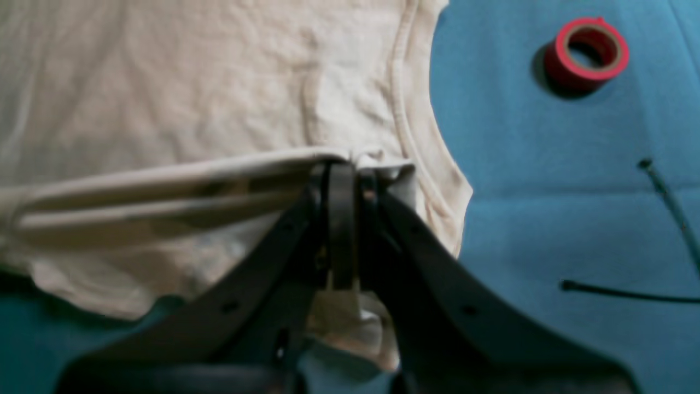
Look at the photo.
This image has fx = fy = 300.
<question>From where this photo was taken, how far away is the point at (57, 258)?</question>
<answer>Roughly 14.7 centimeters.</answer>
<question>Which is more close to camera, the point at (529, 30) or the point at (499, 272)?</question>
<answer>The point at (499, 272).</answer>
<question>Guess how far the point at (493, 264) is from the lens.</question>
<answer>Roughly 17.4 centimeters.</answer>
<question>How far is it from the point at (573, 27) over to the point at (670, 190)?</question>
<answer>Roughly 11.9 centimeters.</answer>
